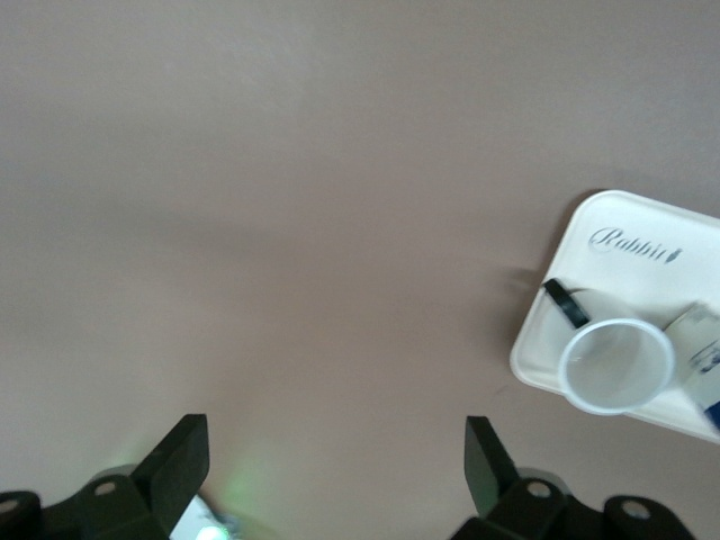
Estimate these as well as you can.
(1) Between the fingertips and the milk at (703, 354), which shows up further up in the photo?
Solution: In the photo, the milk at (703, 354) appears further up.
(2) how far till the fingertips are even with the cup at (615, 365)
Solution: About 26.8 cm along the axis.
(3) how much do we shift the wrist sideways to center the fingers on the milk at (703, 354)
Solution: Around 32.0 cm right.
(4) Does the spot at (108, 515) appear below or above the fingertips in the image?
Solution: In the image, the spot at (108, 515) is below the fingertips.
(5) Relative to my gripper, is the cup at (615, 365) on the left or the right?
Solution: I'd say right.
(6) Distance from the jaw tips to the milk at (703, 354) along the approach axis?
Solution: The milk at (703, 354): 22.9 cm.
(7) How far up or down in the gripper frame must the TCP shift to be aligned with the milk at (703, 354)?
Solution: Move the gripper 3.1 cm down.
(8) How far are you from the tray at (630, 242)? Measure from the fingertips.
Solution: About 39.1 cm.
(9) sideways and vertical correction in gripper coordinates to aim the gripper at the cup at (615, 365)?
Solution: It's 26.4 cm right and 5.2 cm down in the gripper's frame.
